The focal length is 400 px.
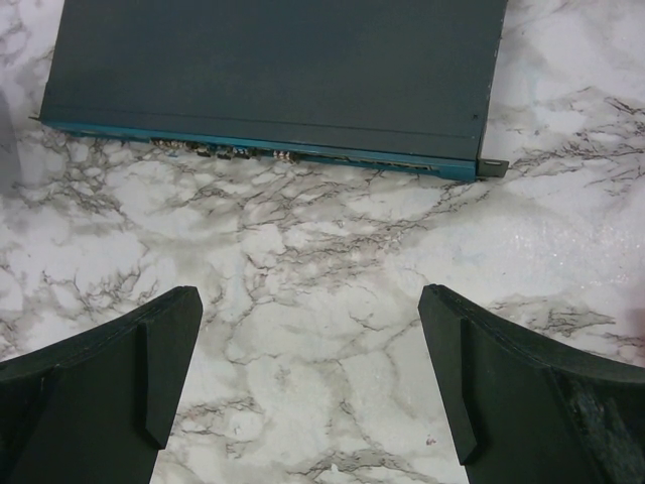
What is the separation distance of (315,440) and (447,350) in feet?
0.818

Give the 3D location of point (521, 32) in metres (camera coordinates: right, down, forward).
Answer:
(0.150, -0.162, 0.299)

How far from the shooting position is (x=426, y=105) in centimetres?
27.7

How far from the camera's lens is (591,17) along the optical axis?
0.931 ft

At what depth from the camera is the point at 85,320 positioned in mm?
430

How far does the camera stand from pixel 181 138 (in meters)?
0.351

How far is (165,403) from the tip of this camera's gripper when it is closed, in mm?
59

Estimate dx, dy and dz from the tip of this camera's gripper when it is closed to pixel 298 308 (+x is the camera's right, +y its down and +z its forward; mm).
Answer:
(-17, 36, 195)

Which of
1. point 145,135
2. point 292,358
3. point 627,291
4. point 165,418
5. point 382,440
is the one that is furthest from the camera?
point 145,135

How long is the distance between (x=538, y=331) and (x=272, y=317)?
21.2 centimetres

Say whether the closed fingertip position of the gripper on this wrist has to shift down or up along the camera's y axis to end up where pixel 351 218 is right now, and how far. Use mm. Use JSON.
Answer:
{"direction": "up", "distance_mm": 41}

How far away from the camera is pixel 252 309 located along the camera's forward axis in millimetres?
360

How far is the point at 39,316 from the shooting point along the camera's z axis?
455mm

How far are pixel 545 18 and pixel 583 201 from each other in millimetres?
141

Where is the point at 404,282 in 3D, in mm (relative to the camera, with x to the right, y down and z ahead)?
(63, 31, 315)

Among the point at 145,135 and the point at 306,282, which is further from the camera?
the point at 145,135

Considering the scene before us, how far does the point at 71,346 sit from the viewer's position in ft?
0.292

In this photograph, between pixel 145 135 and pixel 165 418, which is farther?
pixel 145 135

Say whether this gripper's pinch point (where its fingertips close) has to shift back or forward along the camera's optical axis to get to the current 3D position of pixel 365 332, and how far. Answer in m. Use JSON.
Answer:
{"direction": "forward", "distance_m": 0.173}

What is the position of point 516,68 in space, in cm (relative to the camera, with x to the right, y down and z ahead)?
(14.6, -13.4, 29.9)

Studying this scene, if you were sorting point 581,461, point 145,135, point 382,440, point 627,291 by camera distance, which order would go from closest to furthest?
point 581,461 → point 627,291 → point 382,440 → point 145,135

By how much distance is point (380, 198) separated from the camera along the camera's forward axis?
0.327 metres

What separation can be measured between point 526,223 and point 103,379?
0.936 feet

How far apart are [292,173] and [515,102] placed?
0.618 ft

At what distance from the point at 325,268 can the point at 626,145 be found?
0.237m

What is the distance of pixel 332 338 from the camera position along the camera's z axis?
0.332 metres
